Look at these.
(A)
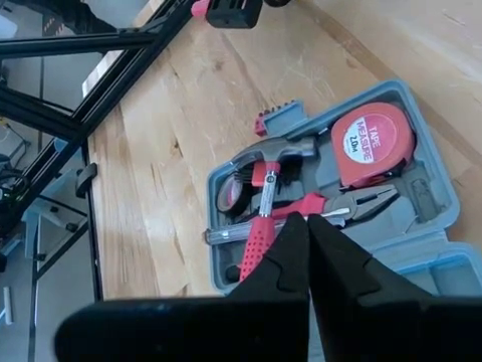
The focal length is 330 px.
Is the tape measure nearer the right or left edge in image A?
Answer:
Right
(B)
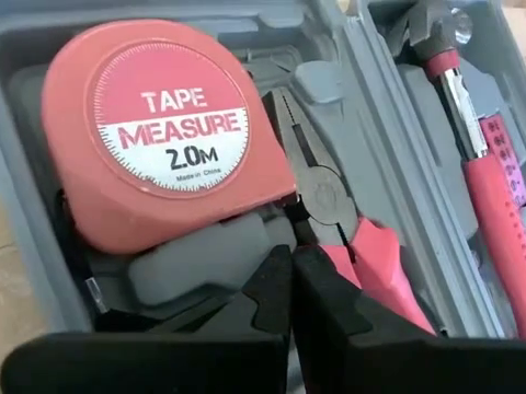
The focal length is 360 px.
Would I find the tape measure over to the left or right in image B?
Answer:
Left
